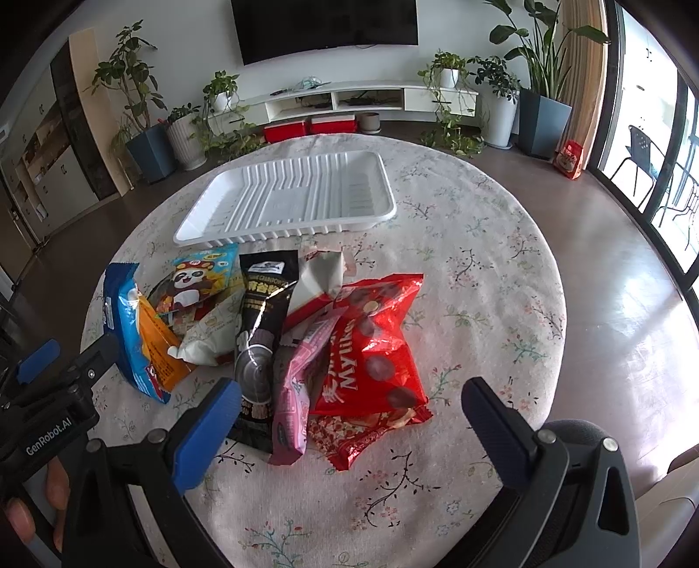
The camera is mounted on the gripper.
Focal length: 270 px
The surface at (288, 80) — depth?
Roughly 1519mm.
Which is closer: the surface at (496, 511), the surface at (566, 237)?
The surface at (496, 511) is closest.
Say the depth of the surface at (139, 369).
Close to 158mm.
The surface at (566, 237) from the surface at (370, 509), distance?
They're about 1405mm apart.
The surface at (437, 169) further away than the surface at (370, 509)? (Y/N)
Y.
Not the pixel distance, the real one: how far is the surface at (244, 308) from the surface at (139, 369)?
Straight line: 106mm.
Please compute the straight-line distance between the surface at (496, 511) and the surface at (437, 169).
approx 456mm
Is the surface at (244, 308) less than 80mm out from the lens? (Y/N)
N.
